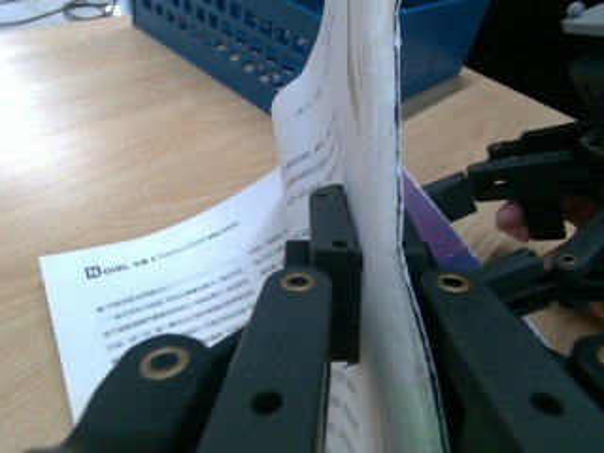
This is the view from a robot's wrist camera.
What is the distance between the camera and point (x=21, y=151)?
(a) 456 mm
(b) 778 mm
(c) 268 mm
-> (c)
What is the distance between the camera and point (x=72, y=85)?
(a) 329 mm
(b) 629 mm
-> (a)
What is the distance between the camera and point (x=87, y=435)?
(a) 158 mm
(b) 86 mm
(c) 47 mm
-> (c)
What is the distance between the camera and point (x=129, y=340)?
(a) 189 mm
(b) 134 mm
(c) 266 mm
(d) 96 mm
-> (a)
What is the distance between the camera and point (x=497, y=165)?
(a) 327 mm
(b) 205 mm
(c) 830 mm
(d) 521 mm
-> (b)
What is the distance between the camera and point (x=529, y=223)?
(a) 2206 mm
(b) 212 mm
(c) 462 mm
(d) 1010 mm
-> (b)
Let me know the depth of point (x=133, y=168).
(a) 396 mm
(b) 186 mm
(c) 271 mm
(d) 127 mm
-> (c)
